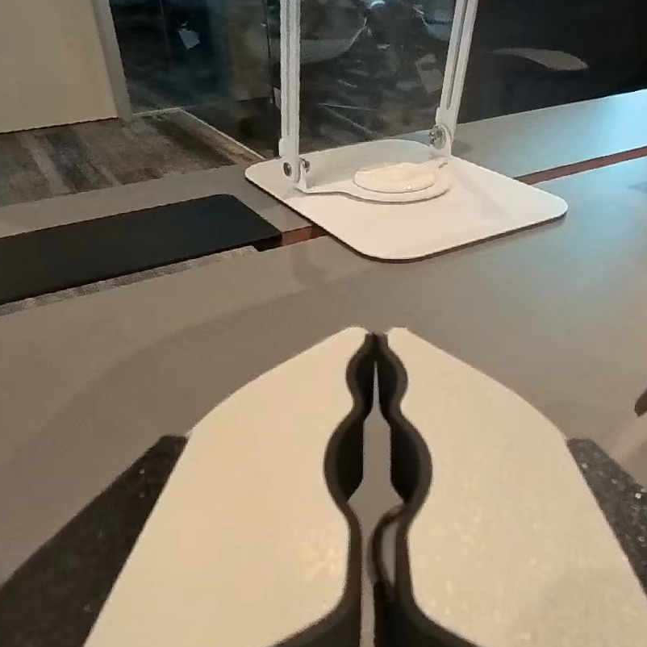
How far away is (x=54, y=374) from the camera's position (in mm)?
312

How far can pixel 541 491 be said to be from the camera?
83mm

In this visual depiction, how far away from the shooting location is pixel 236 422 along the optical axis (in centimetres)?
9.9

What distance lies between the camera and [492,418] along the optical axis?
0.10 meters

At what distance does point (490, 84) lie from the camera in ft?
3.47

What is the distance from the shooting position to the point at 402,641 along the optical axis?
0.236 feet

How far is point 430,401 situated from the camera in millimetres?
102
